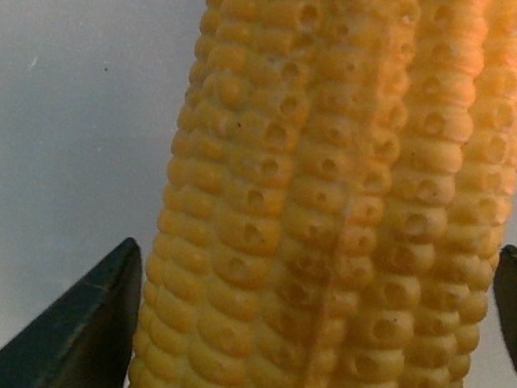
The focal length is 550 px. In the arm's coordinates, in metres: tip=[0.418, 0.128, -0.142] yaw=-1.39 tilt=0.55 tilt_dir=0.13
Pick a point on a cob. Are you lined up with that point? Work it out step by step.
Cob: at (356, 147)
Spot straight below the gripper: (316, 262)
Error right in the picture ≈ 0.001 m
Error up in the picture ≈ 0.021 m
Picture right, in the arm's axes = (cos(yaw), sin(yaw)) = (cos(-1.39), sin(-1.39)) = (0.180, -0.984)
Picture up, in the arm's axes = (-sin(yaw), cos(yaw)) = (0.984, 0.180)
Move = error right × picture right + error up × picture up = 0.001 × (0.180, -0.984) + 0.021 × (0.984, 0.180) = (0.021, 0.003) m
Goal = tip + move = (0.418, 0.128) + (0.021, 0.003) = (0.439, 0.131) m
Length of the move = √(0.021² + 0.003²) = 0.021 m
Lined up (within 0.02 m)? 0.021 ≥ 0.02, so no
